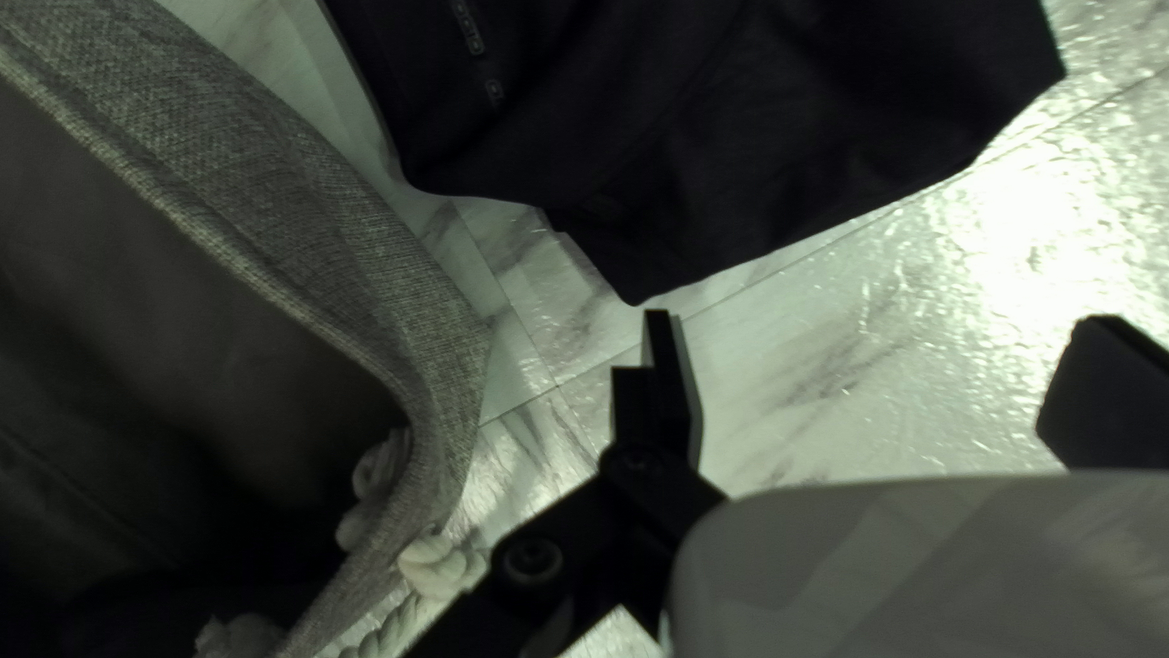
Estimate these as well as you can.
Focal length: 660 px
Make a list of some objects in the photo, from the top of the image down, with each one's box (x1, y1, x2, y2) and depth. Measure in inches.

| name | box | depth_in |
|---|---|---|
| black cloth garment | [323, 0, 1065, 305] | 9.4 |
| gray fabric basket | [0, 0, 488, 658] | 7.9 |

